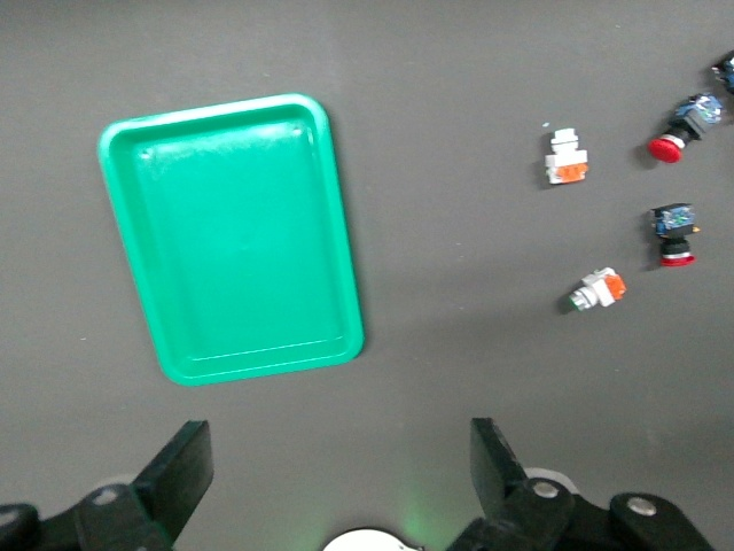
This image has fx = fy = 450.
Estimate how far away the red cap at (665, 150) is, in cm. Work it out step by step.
Physical size: about 4.0 cm
Opposite edges: (649, 142), (681, 158)
Size in the image = sqrt((681 - 649)^2 + (158 - 142)^2) = 36 px
Distance from the camera = focal length * physical size / size in the image = 450 * 4.0 / 36 = 50.0 cm
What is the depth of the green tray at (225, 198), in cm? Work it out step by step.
Physical size: about 33.3 cm
Opposite edges: (208, 107), (253, 377)
Size in the image = sqrt((253 - 208)^2 + (377 - 107)^2) = 274 px
Distance from the camera = focal length * physical size / size in the image = 450 * 33.3 / 274 = 54.7 cm
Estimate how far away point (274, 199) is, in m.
0.55
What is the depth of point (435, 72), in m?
0.52
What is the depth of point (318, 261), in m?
0.57
